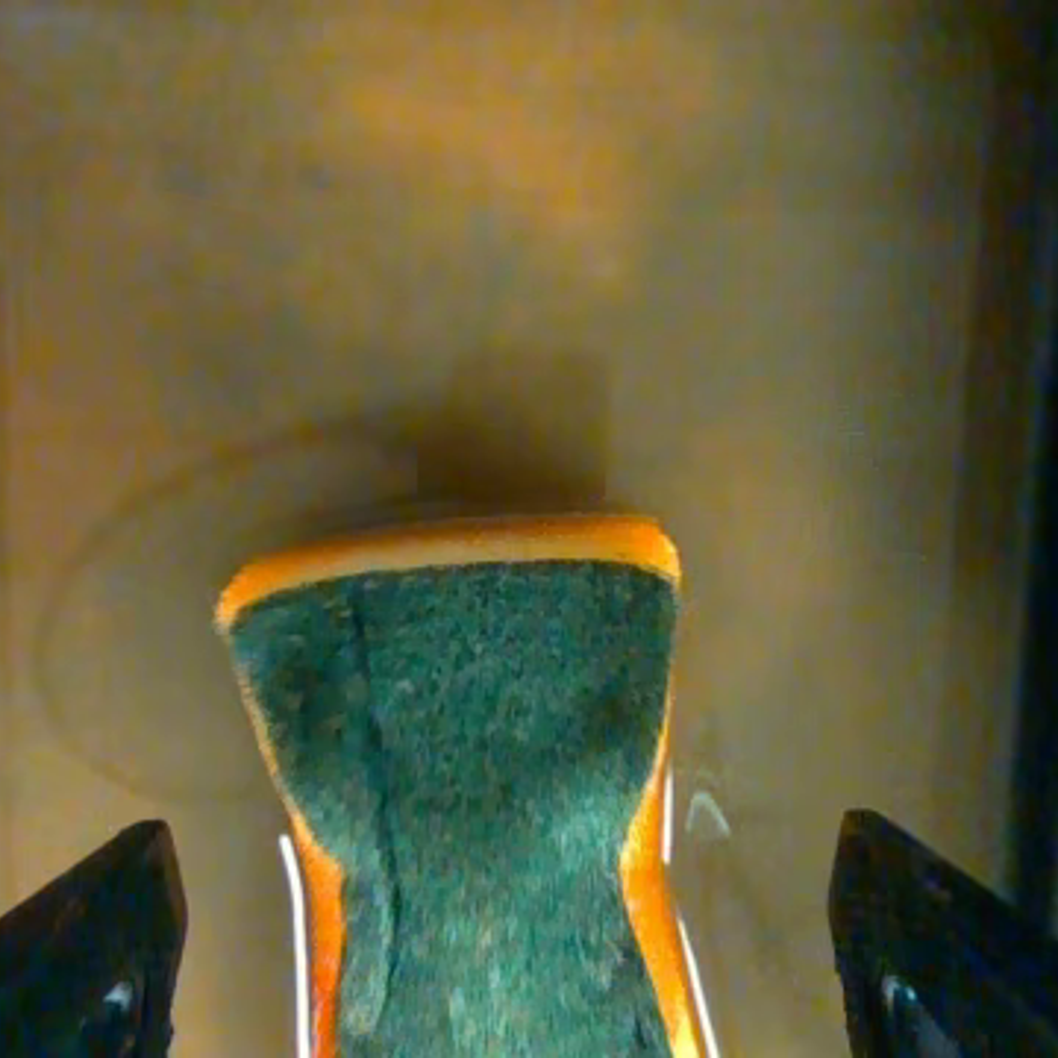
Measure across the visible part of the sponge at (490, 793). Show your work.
True size ~ 4.4 cm
Edge pixels: (286, 803), (659, 785)
Size in pixels = sqrt((659 - 286)**2 + (803 - 785)**2) = 373 px
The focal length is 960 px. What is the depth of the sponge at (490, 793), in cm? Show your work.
Depth = focal length * true size / size in pixels = 960 * 4.4 / 373 = 11.3 cm
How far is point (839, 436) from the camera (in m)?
0.137
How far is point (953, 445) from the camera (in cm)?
13.7
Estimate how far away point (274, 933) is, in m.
0.144
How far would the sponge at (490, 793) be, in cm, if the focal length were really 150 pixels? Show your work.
Depth = focal length * true size / size in pixels = 150 * 4.4 / 373 = 1.8 cm
